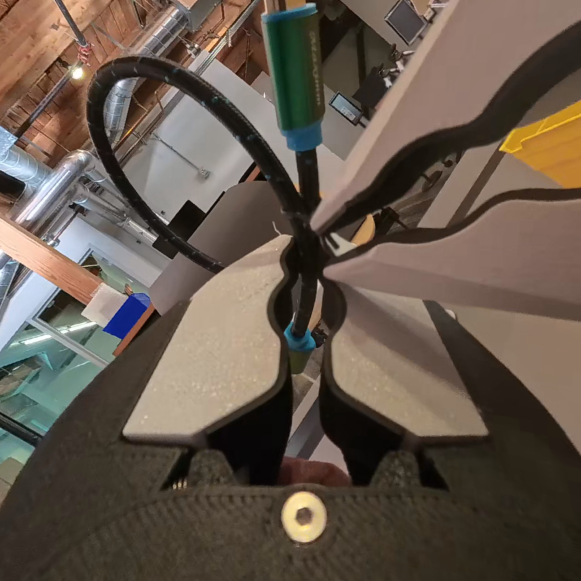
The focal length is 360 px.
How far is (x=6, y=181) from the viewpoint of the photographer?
3.32 meters

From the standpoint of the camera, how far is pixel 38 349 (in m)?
4.63

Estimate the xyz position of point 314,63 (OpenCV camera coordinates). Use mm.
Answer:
(6, -56, 85)

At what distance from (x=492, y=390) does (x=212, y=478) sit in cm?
5.4

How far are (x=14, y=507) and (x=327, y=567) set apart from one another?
0.05 meters

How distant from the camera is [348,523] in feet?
0.17

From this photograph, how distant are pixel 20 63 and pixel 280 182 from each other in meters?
3.63

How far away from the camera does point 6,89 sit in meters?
2.66

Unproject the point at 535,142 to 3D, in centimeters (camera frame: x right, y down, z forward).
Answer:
(26.5, -16.0, 36.5)

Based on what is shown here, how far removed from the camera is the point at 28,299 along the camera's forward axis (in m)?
3.85

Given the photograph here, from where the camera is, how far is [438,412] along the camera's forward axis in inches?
2.63

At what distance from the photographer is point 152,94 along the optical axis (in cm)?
406.6

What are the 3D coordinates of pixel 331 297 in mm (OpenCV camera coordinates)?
(12, 2, 98)

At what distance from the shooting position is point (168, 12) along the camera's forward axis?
305.5cm

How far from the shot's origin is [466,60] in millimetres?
56
